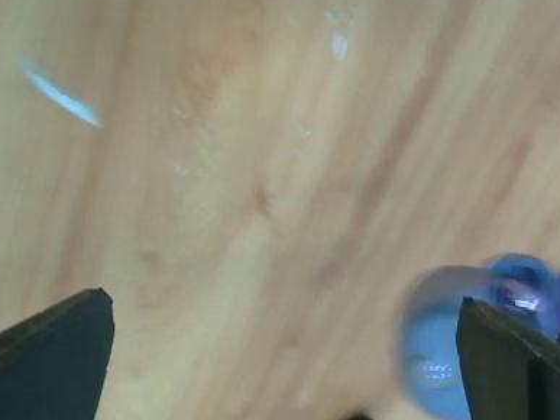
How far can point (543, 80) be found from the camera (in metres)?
0.32

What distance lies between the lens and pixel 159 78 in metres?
0.22

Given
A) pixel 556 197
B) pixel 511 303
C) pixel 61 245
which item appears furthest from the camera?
pixel 556 197

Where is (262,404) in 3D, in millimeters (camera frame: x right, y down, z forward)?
(-10, 121, 381)

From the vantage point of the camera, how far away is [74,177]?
22.7cm

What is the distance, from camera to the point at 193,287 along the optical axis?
289mm

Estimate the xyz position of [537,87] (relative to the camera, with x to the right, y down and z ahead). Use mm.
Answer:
(133, -63, 316)

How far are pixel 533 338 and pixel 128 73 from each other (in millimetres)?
158

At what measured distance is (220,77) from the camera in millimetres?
229

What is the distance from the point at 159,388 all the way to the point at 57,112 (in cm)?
17.0

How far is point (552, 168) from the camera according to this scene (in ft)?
1.22

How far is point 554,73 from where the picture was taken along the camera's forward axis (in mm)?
316

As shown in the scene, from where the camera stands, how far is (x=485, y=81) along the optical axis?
29.6 cm

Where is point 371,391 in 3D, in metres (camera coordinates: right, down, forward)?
(0.066, 0.131, 0.439)

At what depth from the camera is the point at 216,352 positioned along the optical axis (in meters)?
0.33

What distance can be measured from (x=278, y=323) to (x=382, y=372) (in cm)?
12.8

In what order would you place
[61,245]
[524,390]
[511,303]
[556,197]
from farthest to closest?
1. [556,197]
2. [61,245]
3. [511,303]
4. [524,390]

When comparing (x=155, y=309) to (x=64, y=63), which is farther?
(x=155, y=309)

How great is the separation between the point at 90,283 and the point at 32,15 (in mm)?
113

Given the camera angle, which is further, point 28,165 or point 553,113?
point 553,113

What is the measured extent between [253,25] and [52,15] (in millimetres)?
68

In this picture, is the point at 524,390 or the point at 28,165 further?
the point at 28,165
